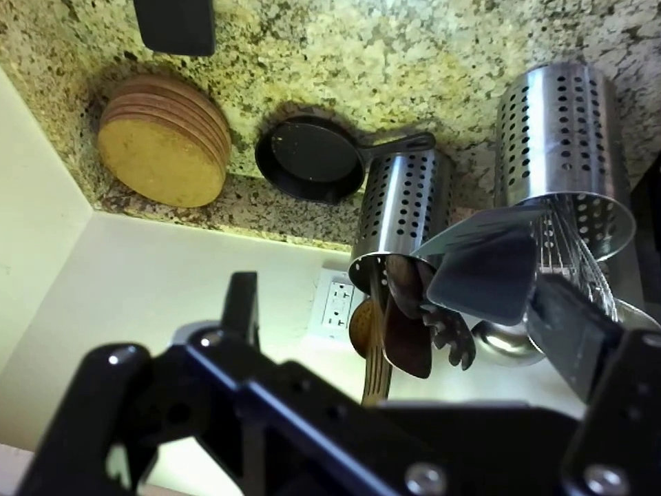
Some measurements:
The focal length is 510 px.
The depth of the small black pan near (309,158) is 73 centimeters.
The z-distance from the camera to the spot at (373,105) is 64 centimeters.
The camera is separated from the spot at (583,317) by 14 centimeters.
